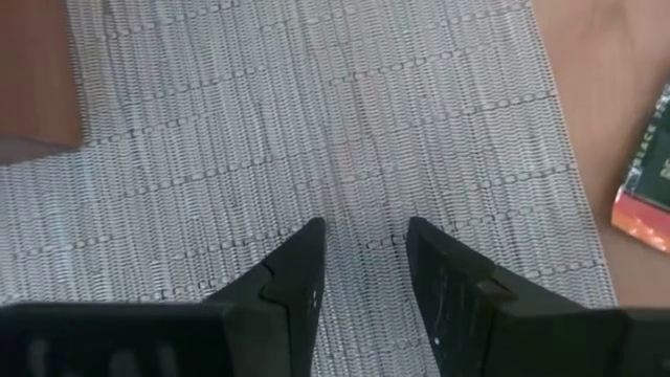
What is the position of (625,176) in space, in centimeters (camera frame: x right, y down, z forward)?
(9.0, -0.4, 10.5)

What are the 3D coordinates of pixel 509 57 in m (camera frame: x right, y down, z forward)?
(0.057, -0.043, 0.110)

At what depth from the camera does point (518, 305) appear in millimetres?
60

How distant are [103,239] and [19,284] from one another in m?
0.03

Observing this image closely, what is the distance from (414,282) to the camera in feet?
0.33

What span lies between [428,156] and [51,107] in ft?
0.40

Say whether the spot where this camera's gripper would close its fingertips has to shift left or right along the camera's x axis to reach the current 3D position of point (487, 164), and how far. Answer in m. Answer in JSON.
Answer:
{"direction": "right", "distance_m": 0.038}

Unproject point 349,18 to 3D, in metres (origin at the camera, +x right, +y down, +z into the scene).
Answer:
(0.005, -0.057, 0.113)

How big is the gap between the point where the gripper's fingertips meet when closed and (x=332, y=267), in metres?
0.01

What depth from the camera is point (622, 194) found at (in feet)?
0.34

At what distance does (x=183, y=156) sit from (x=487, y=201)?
3.94 inches

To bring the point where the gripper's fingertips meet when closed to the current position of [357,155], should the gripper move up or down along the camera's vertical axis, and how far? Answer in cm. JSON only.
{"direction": "up", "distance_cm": 2.9}

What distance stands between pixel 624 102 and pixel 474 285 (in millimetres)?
89

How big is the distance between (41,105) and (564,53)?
0.547 ft

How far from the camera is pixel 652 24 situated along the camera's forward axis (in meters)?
0.11

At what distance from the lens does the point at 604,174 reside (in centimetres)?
10.7

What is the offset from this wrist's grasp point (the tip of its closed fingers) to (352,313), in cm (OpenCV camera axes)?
(-0.5, 2.1, 0.0)

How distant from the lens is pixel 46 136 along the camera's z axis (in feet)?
0.34

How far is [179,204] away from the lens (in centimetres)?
11.3

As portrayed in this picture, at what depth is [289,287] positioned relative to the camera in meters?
0.07

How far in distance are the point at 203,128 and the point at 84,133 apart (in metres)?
0.04

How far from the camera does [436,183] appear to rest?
109 millimetres
